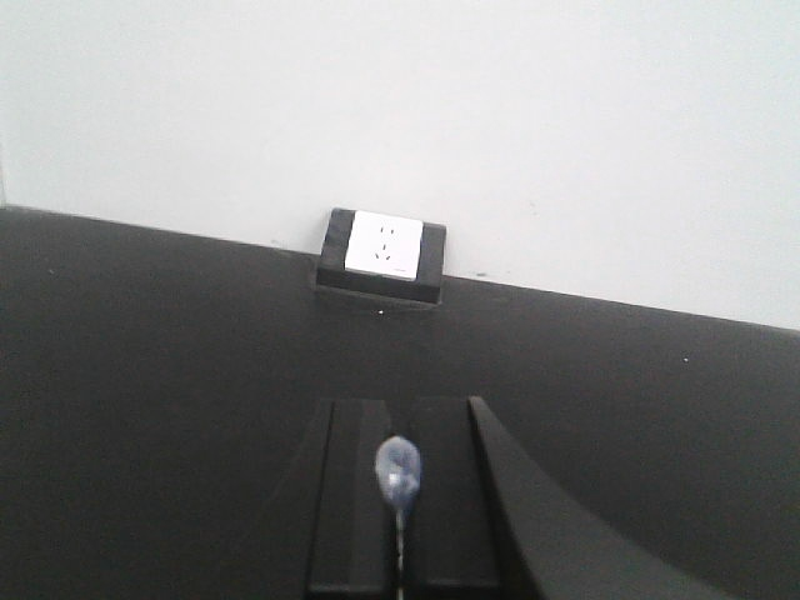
To fit around the white wall socket @ (384, 243), the fingers should spread 86 millimetres.
The depth of the white wall socket @ (384, 243) is 747 millimetres.
